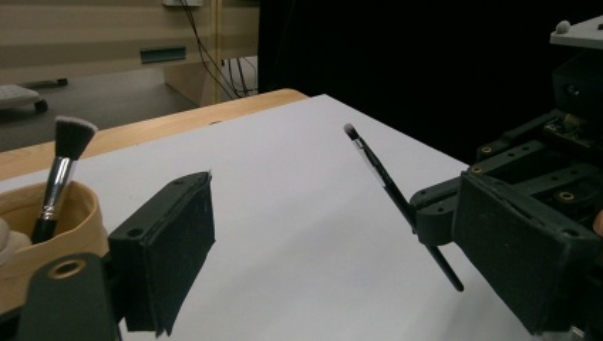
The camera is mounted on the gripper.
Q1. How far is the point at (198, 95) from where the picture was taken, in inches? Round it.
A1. Around 72 inches.

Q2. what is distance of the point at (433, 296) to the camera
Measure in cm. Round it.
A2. 29 centimetres or so.

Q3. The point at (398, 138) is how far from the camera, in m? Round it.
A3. 0.56 metres, roughly.

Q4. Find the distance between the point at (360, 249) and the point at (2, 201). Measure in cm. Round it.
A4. Roughly 30 centimetres in a straight line.

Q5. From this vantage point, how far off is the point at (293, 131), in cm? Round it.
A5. Around 52 centimetres.

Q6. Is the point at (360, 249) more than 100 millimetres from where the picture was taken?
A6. yes

